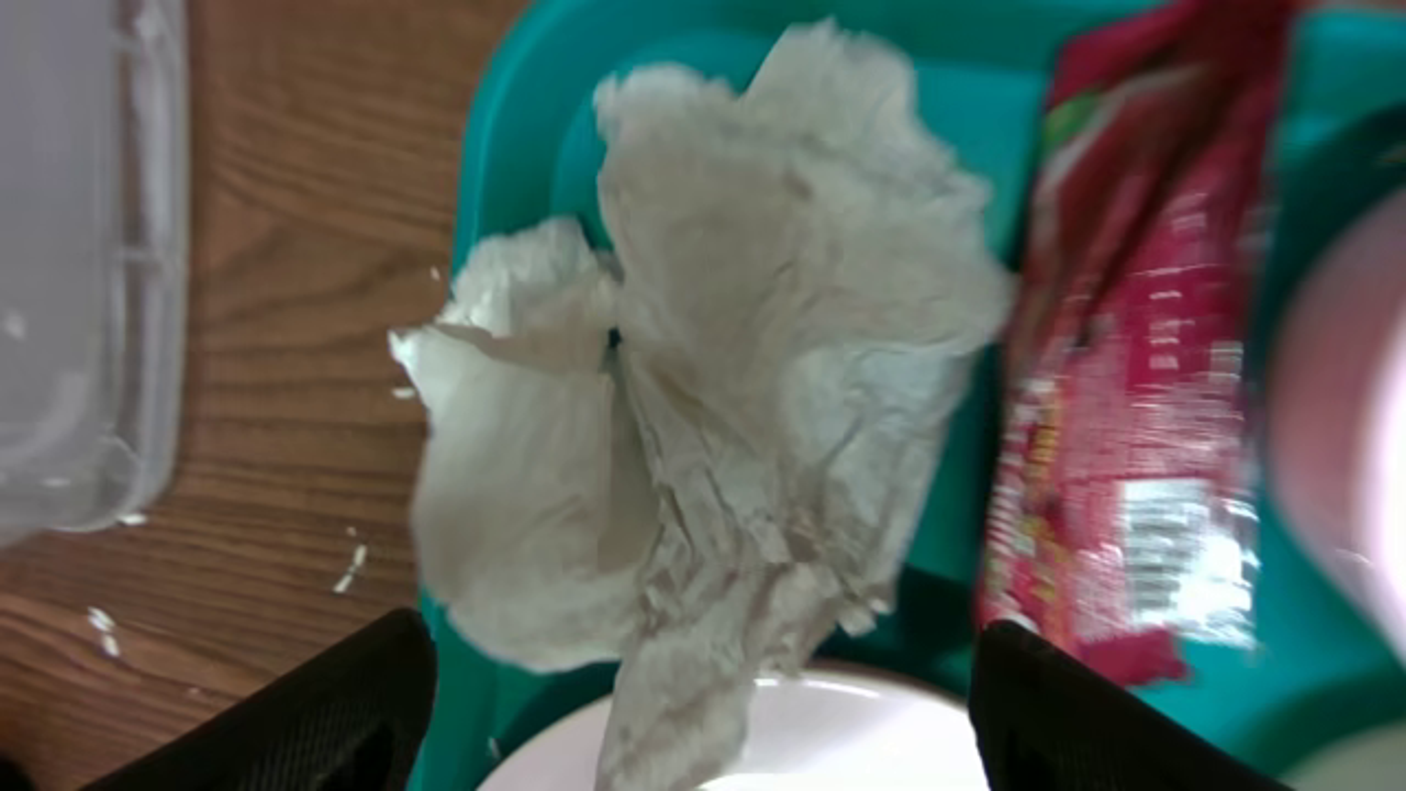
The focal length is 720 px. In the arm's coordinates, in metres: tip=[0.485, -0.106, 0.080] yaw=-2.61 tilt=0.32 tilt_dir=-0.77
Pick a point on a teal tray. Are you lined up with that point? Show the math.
Teal tray: pixel (983, 45)
Spot straight below the gripper: (717, 550)
Gap right in the image ~ 0.049 m
Gap up in the image ~ 0.097 m
Image right, in the arm's axes = (cos(yaw), sin(yaw)) = (cos(-2.61), sin(-2.61)) = (-0.862, -0.507)
Image up, in the arm's axes = (-sin(yaw), cos(yaw)) = (0.507, -0.862)
Move = gap right * image right + gap up * image up = 0.049 * (-0.862, -0.507) + 0.097 * (0.507, -0.862) = (0.007, -0.108) m
Target = tip + move = (0.485, -0.106) + (0.007, -0.108) = (0.492, -0.214) m
Length of the move = sqrt(0.007**2 + (-0.108)**2) = 0.108 m
Lined up (within 0.02 m)? 0.108 >= 0.02, so no
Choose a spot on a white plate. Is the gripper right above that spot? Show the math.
White plate: pixel (846, 728)
Spot straight below the gripper: (717, 550)
Gap right in the image ~ 0.028 m
Gap up in the image ~ -0.049 m
Image right, in the arm's axes = (cos(yaw), sin(yaw)) = (cos(-2.61), sin(-2.61)) = (-0.862, -0.507)
Image up, in the arm's axes = (-sin(yaw), cos(yaw)) = (0.507, -0.862)
Move = gap right * image right + gap up * image up = 0.028 * (-0.862, -0.507) + (-0.049) * (0.507, -0.862) = (-0.049, 0.028) m
Target = tip + move = (0.485, -0.106) + (-0.049, 0.028) = (0.436, -0.078) m
Length of the move = sqrt((-0.049)**2 + 0.028**2) = 0.056 m
Lined up (within 0.02 m)? 0.056 >= 0.02, so no
